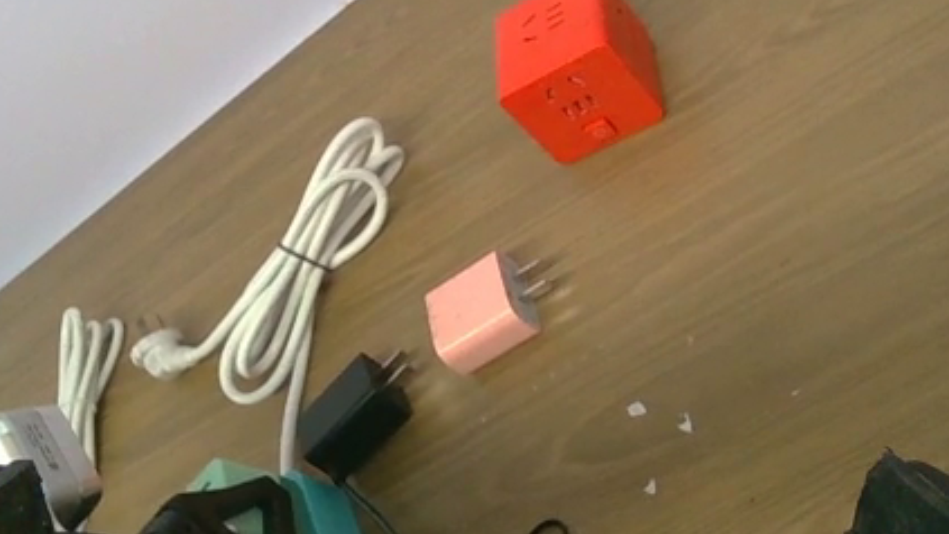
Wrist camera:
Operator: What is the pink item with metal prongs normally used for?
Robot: It is normally plugged into a wall outlet to charge or power devices.
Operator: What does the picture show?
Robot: A brown wood-grain surface holds a red power cube, a pink plug adapter, a black plug adapter, bundled white cables and a few small white scraps.
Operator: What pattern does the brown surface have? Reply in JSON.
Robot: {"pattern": "wood grain"}
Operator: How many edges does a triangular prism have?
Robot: A triangular prism has nine edges.
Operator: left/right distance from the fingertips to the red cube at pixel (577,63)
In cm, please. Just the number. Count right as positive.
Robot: 5.6
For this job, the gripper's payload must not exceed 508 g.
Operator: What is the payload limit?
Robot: The payload limit is 508 g.
